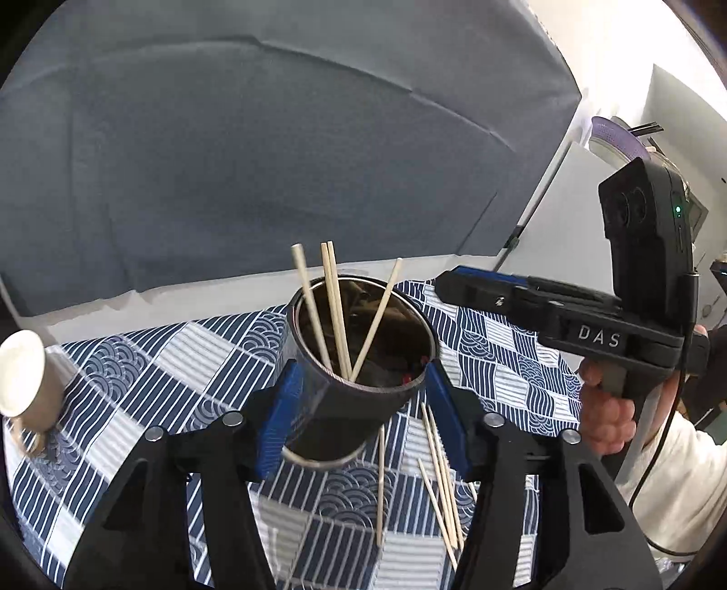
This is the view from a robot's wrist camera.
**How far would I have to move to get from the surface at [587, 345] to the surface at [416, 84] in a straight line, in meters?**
around 0.364 meters

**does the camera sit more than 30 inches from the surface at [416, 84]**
no

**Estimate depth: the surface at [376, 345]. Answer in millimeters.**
around 235 millimeters

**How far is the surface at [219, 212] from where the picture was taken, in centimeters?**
around 29.6 centimeters

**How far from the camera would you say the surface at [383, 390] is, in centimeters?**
around 14.7 centimeters

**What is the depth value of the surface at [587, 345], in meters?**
around 0.088 meters

